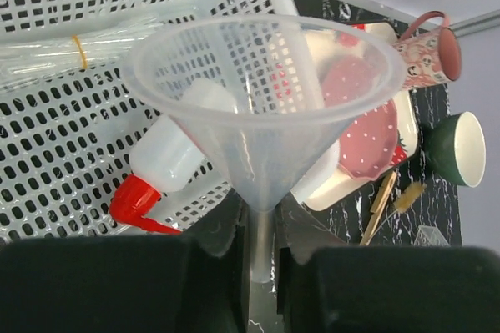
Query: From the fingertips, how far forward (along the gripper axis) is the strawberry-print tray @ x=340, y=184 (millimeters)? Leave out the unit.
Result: 195
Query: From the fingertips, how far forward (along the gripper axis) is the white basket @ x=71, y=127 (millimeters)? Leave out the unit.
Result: 113
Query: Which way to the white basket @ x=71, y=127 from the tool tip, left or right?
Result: left
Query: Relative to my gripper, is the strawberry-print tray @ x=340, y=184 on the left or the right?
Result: right
